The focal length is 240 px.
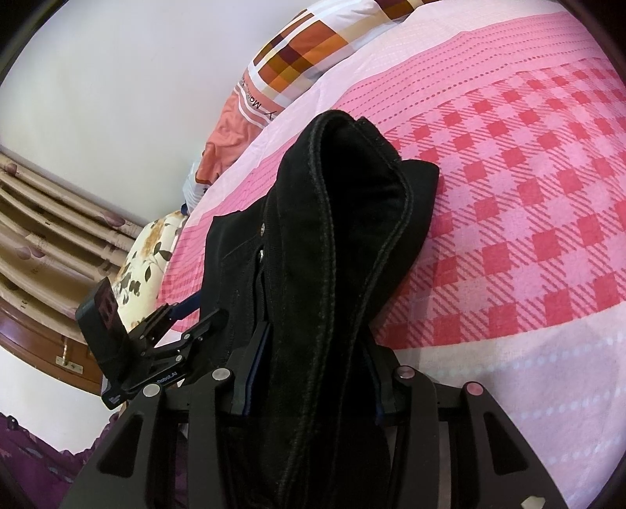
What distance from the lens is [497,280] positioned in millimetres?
81

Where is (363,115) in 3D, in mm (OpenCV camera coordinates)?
(52, -151, 204)

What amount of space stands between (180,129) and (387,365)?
86.2 cm

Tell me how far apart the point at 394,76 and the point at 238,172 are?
0.382m

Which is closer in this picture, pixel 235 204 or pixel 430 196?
pixel 430 196

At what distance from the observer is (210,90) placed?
50.6 cm

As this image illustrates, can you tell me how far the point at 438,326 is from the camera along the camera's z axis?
9.6cm

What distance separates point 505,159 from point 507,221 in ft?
0.129

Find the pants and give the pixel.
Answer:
[352,235]

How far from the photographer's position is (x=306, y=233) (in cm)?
8.5

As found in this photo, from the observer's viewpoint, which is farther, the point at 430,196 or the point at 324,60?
the point at 324,60

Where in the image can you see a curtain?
[47,235]

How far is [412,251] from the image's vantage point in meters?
0.113

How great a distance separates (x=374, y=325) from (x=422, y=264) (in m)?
0.041

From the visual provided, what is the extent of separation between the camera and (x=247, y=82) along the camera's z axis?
15.81 inches

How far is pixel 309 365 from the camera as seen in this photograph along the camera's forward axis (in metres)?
0.074

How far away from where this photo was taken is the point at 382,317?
12.1 cm

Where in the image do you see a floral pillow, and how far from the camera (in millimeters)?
(149, 255), 738 millimeters

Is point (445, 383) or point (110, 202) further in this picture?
point (110, 202)

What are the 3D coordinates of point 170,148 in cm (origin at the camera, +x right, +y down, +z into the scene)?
(-51.1, -42.7, 68.8)
